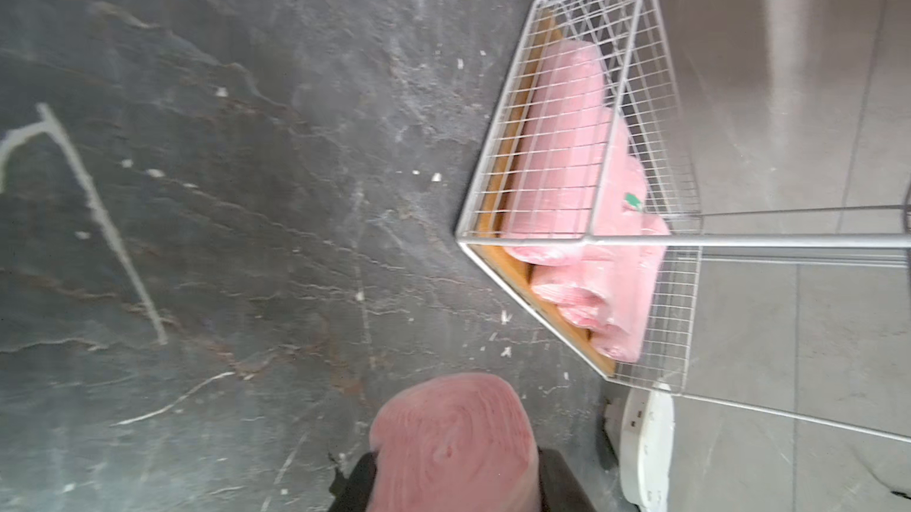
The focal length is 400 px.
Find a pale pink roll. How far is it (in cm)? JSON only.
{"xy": [554, 175], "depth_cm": 23.1}
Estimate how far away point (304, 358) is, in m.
0.17
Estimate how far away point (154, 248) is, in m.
0.12
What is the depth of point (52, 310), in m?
0.11
